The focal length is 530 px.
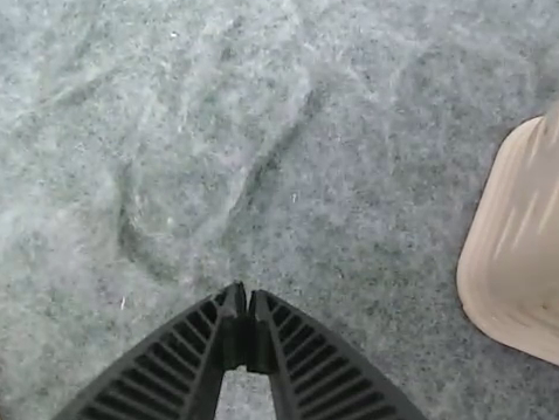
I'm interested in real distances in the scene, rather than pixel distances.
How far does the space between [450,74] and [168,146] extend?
0.095 meters

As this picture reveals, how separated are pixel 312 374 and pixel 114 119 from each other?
0.121 m

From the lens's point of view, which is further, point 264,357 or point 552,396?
point 552,396

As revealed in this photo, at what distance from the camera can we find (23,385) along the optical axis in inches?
6.53

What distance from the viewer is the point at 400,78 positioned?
175 millimetres

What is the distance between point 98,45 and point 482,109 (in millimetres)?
133

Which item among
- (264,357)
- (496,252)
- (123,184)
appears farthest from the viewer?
(123,184)

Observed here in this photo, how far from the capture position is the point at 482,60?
6.81 inches

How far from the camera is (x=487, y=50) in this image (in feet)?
0.569

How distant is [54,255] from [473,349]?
0.134 m

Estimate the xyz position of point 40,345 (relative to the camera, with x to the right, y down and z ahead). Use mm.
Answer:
(-76, 43, 168)

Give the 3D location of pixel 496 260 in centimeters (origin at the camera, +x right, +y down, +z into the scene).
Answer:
(5.8, 1.3, 14.4)

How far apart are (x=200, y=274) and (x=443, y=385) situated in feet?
0.261

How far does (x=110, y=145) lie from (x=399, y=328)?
0.111 metres

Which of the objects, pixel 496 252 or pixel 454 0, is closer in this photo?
pixel 496 252

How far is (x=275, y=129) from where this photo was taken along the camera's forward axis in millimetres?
176

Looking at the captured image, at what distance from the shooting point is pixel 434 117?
0.562 feet

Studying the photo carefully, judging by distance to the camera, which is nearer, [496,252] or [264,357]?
[264,357]

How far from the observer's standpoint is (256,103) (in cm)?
17.8

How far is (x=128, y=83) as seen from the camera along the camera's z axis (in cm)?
18.4

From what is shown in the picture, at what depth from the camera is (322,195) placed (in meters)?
0.170

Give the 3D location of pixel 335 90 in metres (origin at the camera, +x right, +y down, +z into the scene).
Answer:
(0.018, -0.040, 0.177)

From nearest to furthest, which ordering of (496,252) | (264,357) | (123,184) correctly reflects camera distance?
(264,357) → (496,252) → (123,184)
